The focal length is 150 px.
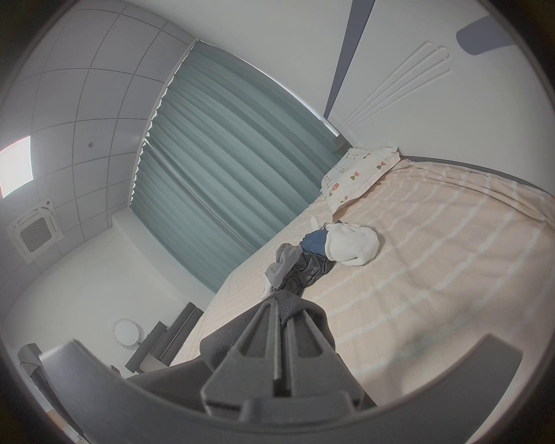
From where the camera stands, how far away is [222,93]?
1.328 m

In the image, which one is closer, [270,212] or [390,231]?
[390,231]

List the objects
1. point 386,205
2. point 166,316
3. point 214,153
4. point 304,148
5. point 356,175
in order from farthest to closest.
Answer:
point 166,316
point 214,153
point 304,148
point 356,175
point 386,205

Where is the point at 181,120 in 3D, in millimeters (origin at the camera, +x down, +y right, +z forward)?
(-1346, -1258, 1531)

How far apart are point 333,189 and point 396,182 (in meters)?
0.308

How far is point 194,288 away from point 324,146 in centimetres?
322.9

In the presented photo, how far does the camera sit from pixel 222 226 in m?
2.073

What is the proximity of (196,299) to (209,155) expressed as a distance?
2.577m

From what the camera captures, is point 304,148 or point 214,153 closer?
point 304,148

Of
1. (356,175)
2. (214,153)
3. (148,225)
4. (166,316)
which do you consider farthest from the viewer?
(148,225)

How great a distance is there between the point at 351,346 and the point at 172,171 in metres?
2.564

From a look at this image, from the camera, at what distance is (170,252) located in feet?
8.676

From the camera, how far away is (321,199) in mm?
1130

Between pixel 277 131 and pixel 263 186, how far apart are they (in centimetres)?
62.4

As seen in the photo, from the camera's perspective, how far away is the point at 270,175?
1.644 m

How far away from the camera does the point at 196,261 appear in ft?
8.360

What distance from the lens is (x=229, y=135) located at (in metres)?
1.530

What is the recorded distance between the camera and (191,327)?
2093 millimetres

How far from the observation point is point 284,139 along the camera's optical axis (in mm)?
1456

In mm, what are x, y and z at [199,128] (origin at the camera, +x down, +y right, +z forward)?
(-1165, -964, 1545)

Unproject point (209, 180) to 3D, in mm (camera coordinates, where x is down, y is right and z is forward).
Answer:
(-546, -880, 1816)

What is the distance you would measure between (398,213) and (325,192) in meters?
0.516
